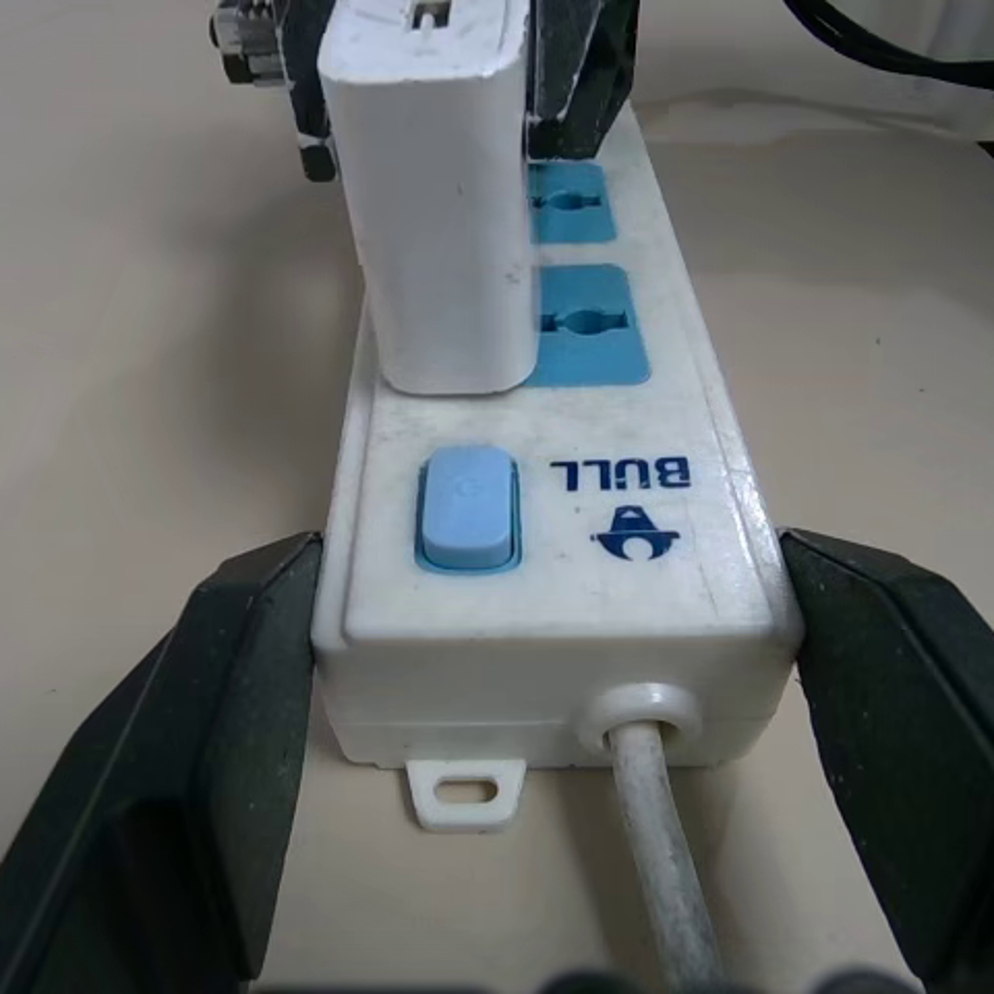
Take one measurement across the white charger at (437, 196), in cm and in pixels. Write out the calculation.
Physical size ≈ 2.2 cm
Edge pixels: (347, 199), (527, 195)
Size in pixels = sqrt((527 - 347)^2 + (199 - 195)^2) = 180 px
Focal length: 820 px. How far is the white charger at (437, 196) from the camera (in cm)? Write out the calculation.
Distance = focal length * physical size / size in pixels = 820 * 2.2 / 180 = 10.0 cm
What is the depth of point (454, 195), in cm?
9.7
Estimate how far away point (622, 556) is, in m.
0.100
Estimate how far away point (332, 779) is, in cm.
11.4
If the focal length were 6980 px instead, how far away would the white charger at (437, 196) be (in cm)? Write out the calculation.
Distance = focal length * physical size / size in pixels = 6980 * 2.2 / 180 = 85.3 cm
